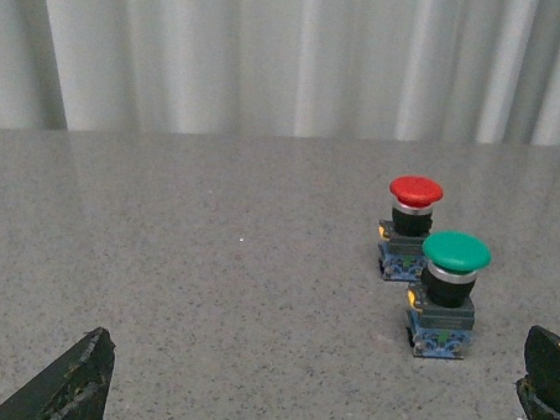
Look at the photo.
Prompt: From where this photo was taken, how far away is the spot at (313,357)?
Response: 29.9 centimeters

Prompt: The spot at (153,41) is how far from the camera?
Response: 65.3 centimeters

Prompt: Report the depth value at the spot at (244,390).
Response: 27.3 centimeters

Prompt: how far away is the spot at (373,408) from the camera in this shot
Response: 26.6 centimeters

